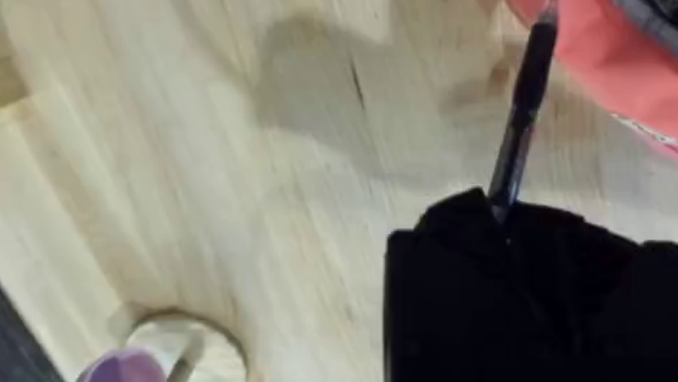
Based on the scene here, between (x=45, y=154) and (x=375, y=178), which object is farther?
(x=45, y=154)

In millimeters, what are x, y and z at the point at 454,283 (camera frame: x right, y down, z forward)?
(31, 25, 138)

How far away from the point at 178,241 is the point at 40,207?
0.101 m

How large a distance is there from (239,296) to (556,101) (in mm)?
266

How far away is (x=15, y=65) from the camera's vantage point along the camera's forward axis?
13.48 inches

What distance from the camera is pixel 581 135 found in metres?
0.314

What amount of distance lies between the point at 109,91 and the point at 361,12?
0.556ft

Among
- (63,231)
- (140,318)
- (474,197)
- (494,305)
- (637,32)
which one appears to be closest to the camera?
(494,305)

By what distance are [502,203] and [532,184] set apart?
16.0cm

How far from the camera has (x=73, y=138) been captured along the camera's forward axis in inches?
14.26

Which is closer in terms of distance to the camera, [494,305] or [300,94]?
[494,305]

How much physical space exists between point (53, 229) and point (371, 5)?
283 mm

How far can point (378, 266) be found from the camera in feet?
1.235

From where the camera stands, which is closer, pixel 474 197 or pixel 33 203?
pixel 474 197

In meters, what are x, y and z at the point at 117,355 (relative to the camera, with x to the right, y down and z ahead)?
(-0.155, 0.115, 0.384)

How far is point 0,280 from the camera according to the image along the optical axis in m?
0.430

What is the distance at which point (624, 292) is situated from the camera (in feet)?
0.465

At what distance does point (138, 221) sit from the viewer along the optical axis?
15.24 inches

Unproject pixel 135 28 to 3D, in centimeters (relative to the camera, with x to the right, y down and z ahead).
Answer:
(-12.2, -9.8, 32.1)

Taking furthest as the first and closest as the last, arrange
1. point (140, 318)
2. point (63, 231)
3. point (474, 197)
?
point (140, 318) → point (63, 231) → point (474, 197)

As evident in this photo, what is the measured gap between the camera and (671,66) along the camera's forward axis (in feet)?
0.699

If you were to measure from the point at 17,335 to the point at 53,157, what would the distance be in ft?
5.274

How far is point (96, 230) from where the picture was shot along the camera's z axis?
395 mm
